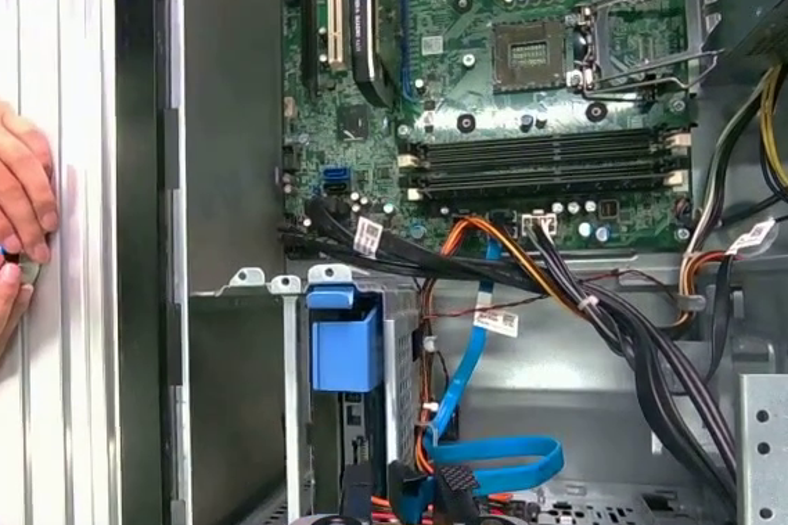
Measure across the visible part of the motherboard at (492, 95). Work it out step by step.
True size ≈ 24.9 cm
Edge pixels: (284, 95), (691, 95)
Size in the image = 691 − 284 = 407 px
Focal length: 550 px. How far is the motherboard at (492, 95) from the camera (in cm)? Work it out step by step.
Distance = focal length × true size / size in the image = 550 × 24.9 / 407 = 33.6 cm
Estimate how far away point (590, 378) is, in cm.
33.8
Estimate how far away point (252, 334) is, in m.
0.33
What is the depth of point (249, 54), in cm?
31.5
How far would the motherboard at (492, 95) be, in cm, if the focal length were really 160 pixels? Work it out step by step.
Distance = focal length × true size / size in the image = 160 × 24.9 / 407 = 9.8 cm
